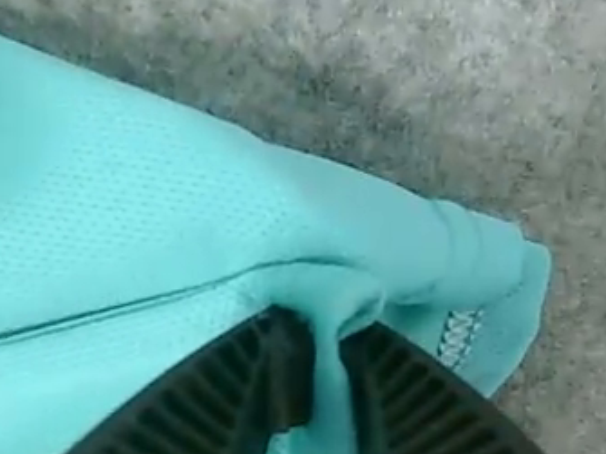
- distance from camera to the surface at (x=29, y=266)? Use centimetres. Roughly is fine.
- 14 centimetres
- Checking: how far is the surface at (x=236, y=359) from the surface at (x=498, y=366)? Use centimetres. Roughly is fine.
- 7 centimetres
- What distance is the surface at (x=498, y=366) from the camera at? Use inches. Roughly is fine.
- 6 inches
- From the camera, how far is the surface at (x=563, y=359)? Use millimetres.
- 174 millimetres
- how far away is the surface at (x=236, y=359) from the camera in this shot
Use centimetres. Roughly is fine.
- 12 centimetres
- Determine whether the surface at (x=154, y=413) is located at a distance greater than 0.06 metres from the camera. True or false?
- True
